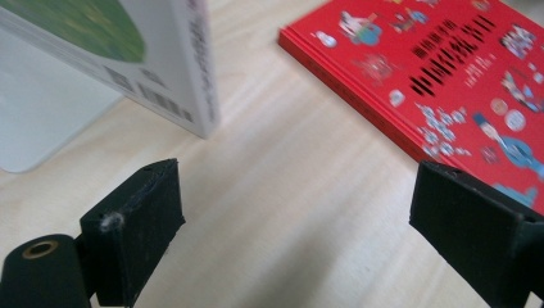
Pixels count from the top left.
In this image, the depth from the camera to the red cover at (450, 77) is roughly 18.2 cm.
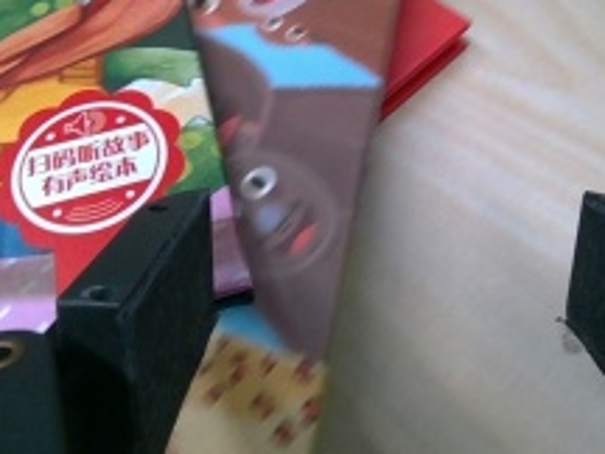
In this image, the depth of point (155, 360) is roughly 7.2 cm.
